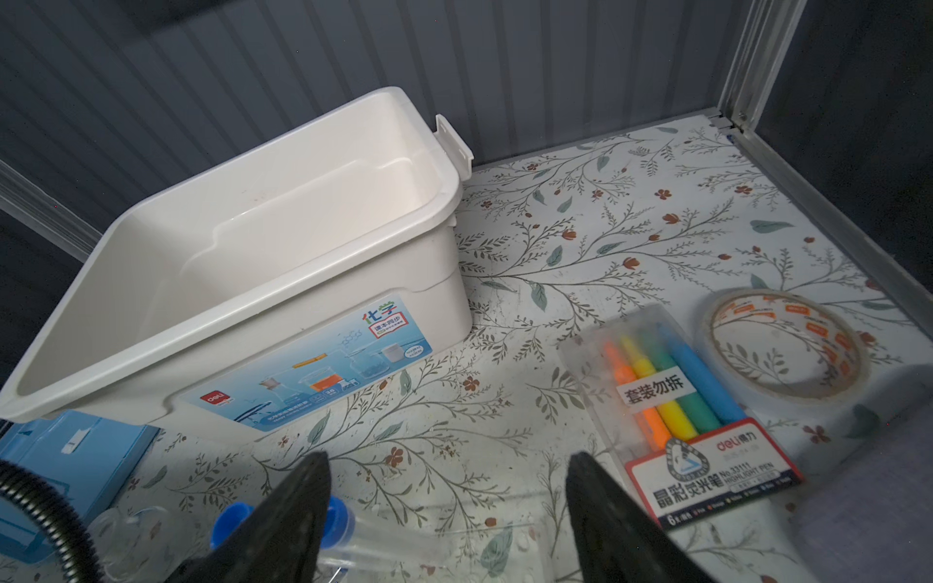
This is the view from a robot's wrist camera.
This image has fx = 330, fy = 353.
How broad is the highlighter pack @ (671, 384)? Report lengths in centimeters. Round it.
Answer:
It measures about 10 centimeters.
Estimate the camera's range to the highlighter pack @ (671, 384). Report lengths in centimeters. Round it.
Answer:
Its depth is about 25 centimeters.
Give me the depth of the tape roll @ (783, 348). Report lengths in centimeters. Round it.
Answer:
Depth: 25 centimeters.
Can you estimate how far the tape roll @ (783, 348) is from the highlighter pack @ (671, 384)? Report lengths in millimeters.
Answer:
I get 97 millimeters.
